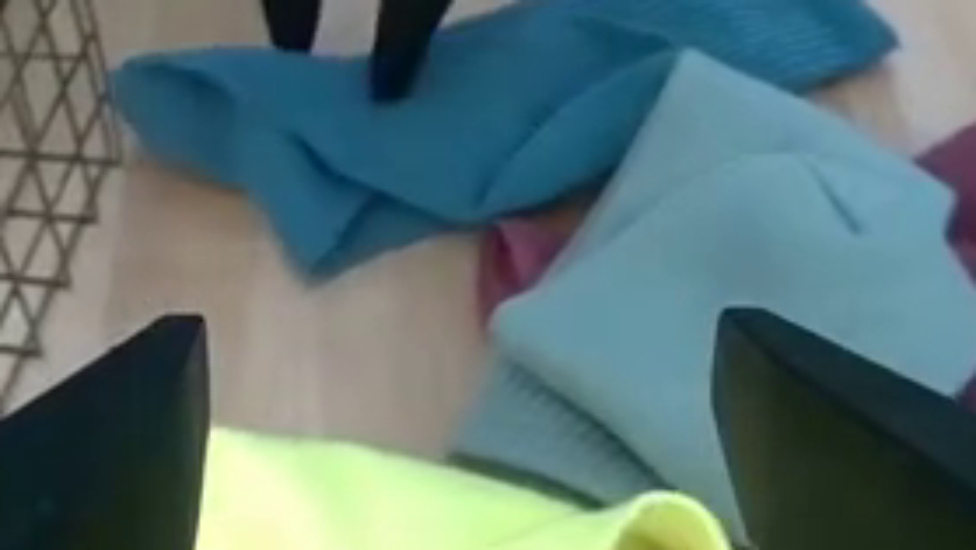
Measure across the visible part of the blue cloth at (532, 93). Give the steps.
Physical size ≈ 22.8 cm
Edges: (201, 174), (874, 11)
Size in the image = √((874 - 201)² + (174 - 11)²) = 692 px
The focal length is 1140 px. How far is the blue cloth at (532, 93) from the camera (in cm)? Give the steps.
Depth = focal length × physical size / size in the image = 1140 × 22.8 / 692 = 37.6 cm
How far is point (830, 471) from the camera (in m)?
0.08
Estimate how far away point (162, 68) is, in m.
0.35
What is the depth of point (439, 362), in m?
0.33
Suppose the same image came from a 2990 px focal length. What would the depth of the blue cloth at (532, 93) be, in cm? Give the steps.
Depth = focal length × physical size / size in the image = 2990 × 22.8 / 692 = 98.5 cm
